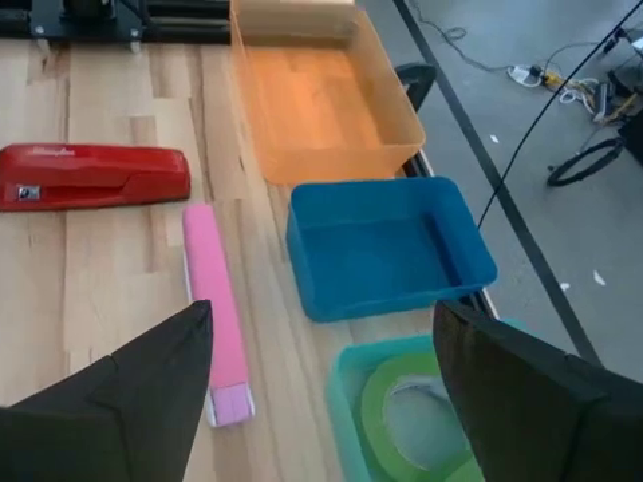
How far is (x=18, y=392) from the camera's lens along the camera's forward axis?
1.057 feet

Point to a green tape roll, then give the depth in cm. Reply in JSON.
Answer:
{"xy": [411, 400], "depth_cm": 40.4}

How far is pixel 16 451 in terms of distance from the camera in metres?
0.036

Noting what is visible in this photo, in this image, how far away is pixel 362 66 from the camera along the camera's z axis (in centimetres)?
61.5

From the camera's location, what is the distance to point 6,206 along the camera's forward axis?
1.254ft

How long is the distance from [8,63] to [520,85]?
7.680 ft

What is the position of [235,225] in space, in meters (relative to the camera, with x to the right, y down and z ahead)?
(-0.092, -0.016, 0.452)

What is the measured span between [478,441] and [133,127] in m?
0.494

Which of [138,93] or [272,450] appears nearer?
[272,450]

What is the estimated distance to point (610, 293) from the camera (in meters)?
1.688

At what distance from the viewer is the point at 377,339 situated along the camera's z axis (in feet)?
1.418

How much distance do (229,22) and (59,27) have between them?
21.8 centimetres

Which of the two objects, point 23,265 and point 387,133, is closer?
point 23,265

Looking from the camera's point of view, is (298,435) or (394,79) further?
(394,79)

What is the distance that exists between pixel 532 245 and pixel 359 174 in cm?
142.1

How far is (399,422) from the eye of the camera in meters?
0.391

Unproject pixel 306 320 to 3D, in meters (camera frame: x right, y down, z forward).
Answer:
(-0.016, 0.077, 0.422)

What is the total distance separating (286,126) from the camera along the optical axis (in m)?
0.544
